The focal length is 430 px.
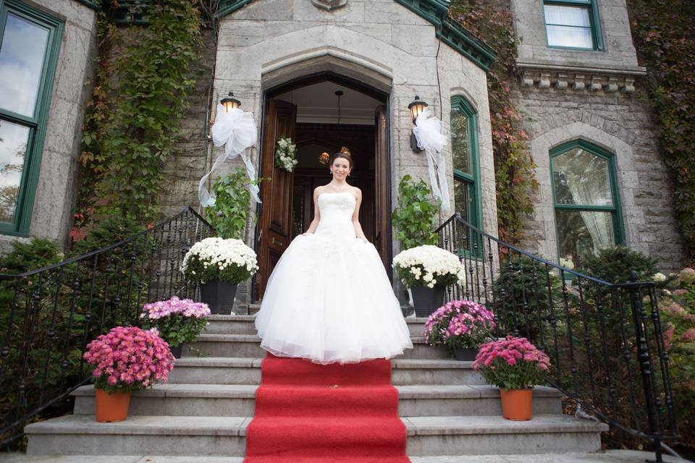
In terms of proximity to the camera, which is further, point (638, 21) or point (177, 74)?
point (638, 21)

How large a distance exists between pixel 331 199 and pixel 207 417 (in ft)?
7.82

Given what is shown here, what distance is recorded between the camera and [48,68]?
531 cm

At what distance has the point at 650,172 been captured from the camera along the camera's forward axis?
7.25 m

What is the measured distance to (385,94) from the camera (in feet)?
20.4

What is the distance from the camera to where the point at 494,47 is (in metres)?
7.57

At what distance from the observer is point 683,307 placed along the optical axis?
165 inches

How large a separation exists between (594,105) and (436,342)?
593 cm

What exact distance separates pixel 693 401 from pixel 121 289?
194 inches

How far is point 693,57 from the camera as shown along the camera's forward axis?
24.6 ft

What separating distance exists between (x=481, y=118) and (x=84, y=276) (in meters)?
5.72

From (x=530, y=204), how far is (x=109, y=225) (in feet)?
19.5

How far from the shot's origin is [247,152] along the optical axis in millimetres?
5535

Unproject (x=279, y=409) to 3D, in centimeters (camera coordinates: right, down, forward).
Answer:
(-50, 131, 316)

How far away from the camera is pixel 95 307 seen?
4.01 meters

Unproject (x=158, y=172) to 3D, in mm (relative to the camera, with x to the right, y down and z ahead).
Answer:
(-2491, -776, 5652)

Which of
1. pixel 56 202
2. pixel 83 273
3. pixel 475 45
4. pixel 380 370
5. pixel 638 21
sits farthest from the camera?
pixel 638 21

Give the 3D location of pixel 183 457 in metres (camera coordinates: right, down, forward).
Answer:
(-1.06, 1.47, 2.78)

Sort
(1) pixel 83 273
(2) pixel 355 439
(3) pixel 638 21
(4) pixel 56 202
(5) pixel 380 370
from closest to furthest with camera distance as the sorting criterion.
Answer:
(2) pixel 355 439
(5) pixel 380 370
(1) pixel 83 273
(4) pixel 56 202
(3) pixel 638 21

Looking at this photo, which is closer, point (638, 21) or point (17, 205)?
point (17, 205)

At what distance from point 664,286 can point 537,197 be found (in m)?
3.42

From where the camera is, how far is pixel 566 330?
445 cm

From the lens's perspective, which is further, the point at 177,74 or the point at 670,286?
the point at 177,74
